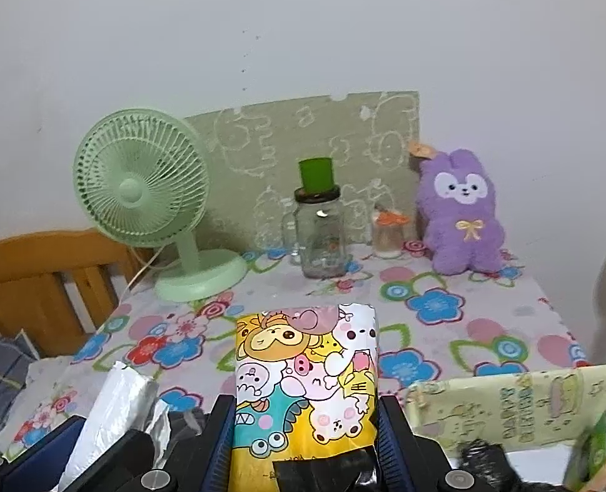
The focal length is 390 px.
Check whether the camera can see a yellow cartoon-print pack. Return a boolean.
true
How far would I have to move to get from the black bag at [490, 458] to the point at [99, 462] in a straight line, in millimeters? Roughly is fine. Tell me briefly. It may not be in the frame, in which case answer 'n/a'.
Approximately 260 mm.
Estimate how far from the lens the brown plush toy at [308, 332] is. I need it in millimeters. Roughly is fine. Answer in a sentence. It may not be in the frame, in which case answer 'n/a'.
n/a
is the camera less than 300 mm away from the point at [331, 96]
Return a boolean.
false
